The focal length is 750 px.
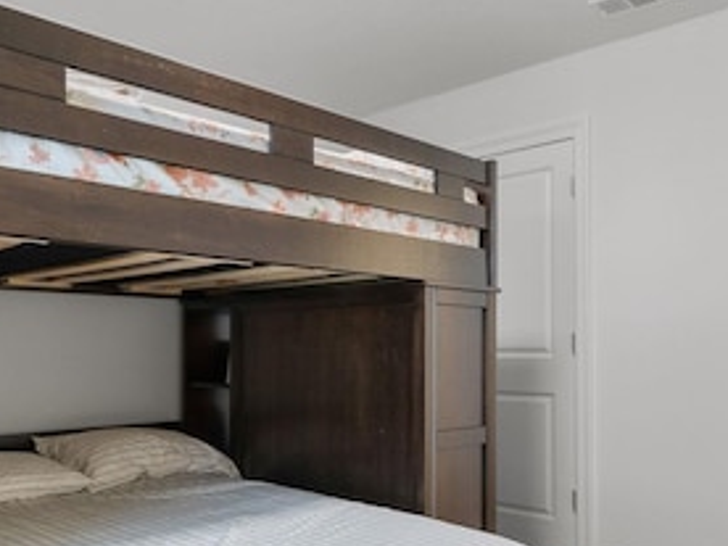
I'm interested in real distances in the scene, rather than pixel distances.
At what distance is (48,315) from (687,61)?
2.99 meters

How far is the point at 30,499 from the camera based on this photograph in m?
2.58

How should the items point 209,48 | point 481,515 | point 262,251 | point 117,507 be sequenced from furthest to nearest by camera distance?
point 209,48, point 481,515, point 117,507, point 262,251

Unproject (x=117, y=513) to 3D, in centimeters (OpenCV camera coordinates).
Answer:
(-81, 79, 238)

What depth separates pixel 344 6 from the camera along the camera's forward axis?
10.6 feet

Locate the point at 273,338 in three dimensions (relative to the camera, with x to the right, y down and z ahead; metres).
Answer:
(-0.41, 0.30, 3.29)

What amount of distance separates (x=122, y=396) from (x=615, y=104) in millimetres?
2680

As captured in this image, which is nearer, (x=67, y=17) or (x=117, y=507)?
(x=117, y=507)

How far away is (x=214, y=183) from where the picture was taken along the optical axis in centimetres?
195

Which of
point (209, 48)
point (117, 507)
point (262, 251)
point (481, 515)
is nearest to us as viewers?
point (262, 251)

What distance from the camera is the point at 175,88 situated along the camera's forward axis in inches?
73.4

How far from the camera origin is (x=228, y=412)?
3.50 meters

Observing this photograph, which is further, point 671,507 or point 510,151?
point 510,151

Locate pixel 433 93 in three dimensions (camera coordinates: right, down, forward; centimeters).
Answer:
(38, -98, 431)

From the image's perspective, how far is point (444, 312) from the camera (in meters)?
2.78

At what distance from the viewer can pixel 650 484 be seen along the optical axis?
3.34 m

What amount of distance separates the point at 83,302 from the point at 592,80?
2588 mm

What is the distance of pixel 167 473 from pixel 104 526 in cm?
88

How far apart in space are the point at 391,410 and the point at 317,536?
78 cm

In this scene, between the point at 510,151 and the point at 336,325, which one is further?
the point at 510,151

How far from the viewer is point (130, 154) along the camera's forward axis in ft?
5.77

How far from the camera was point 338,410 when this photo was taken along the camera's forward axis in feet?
9.80

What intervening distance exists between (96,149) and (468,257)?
1547 millimetres
